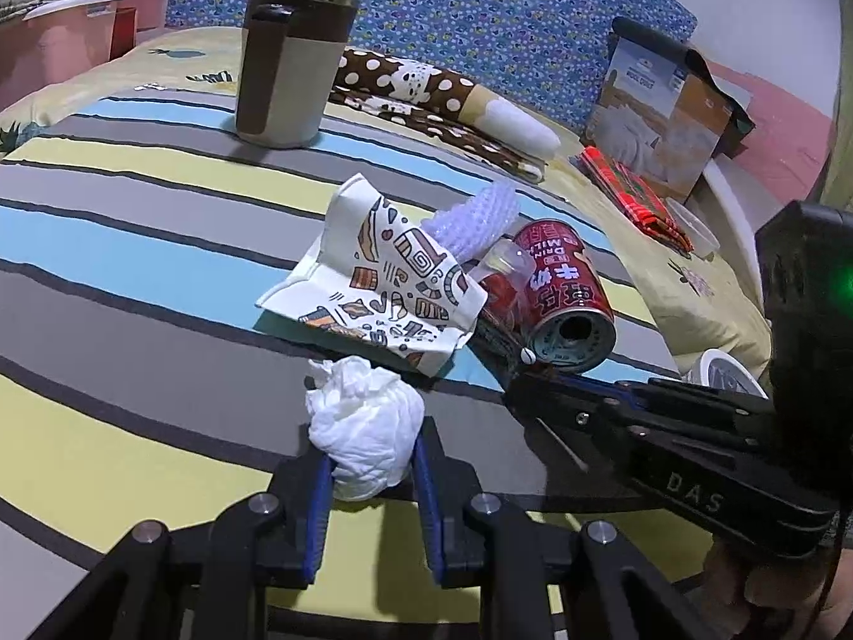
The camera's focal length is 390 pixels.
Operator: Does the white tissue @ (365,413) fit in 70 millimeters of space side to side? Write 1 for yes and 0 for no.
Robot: 1
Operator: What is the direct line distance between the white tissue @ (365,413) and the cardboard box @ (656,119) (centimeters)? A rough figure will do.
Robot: 130 centimeters
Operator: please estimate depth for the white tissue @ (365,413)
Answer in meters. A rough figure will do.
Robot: 0.10 meters
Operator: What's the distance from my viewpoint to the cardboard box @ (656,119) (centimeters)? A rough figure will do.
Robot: 82 centimeters
